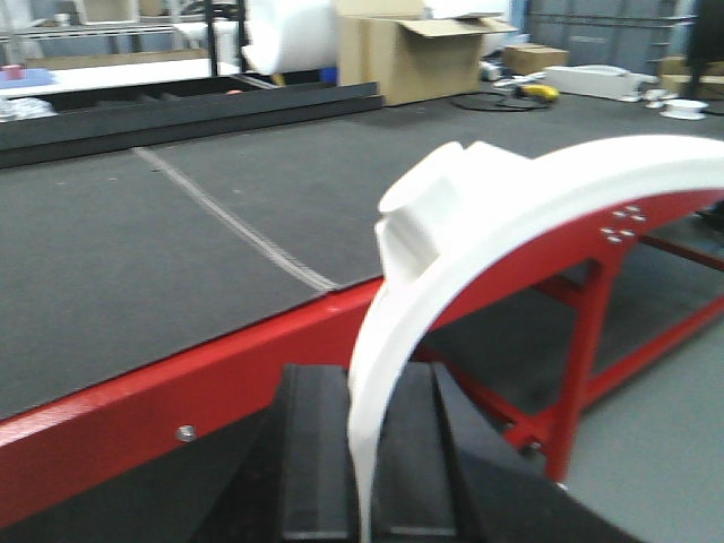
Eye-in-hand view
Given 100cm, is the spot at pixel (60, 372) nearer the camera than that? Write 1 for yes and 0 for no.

1

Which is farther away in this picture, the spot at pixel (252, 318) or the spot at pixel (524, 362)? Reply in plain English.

Between the spot at pixel (252, 318) and the spot at pixel (524, 362), the greater distance from the camera belongs to the spot at pixel (524, 362).

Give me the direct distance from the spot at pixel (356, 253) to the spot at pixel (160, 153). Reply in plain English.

Taking depth into account, the spot at pixel (356, 253) and the spot at pixel (160, 153) are 61.6cm apart.

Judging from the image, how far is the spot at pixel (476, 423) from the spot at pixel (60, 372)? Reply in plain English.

In the real scene, the spot at pixel (476, 423) and the spot at pixel (60, 372) are separated by 59.1cm, point to point.

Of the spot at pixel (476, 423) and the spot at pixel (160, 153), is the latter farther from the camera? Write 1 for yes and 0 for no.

1

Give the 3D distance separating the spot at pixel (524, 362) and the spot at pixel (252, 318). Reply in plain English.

The straight-line distance between the spot at pixel (524, 362) and the spot at pixel (252, 318) is 239.8cm.

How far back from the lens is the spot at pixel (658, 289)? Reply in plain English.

The depth of the spot at pixel (658, 289) is 343.8cm.

